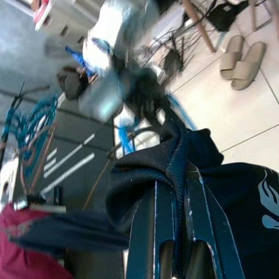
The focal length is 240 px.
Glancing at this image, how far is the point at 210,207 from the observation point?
0.069 m

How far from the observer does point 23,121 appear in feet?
3.770

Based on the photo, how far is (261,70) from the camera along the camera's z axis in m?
1.090

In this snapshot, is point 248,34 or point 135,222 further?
point 248,34

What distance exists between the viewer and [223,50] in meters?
1.308

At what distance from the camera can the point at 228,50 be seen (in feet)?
3.950

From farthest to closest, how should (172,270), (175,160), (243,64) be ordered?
(243,64) > (175,160) > (172,270)

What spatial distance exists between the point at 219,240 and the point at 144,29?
0.282 metres

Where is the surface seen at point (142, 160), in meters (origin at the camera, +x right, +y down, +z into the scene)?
(0.001, 0.008, 0.089)

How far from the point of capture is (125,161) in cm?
9.4

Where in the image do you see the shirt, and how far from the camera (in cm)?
[171,169], 7.9 cm

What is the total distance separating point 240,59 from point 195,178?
4.140 ft

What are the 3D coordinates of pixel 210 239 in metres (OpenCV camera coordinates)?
(0.019, 0.026, 0.060)

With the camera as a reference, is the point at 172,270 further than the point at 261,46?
No

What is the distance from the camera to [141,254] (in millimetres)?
60

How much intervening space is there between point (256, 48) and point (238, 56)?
8.6 centimetres

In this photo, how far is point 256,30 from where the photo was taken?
1.180 m
